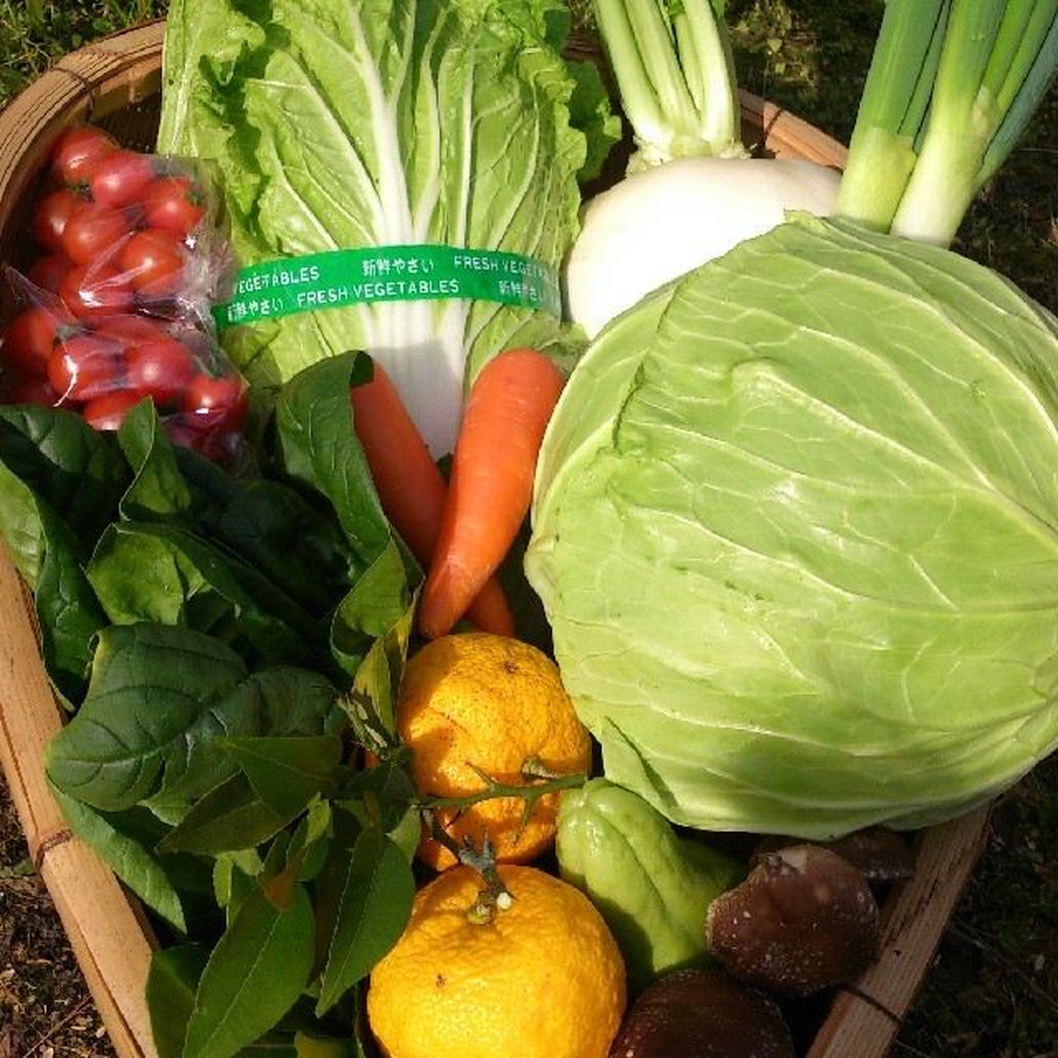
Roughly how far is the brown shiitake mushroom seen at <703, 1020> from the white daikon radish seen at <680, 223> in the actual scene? 0.356 m
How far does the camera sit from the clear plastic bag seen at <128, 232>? 0.777 m
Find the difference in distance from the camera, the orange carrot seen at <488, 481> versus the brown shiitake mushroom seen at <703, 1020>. 0.108 m
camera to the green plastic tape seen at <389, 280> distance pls 0.760 m
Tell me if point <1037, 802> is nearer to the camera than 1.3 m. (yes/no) yes
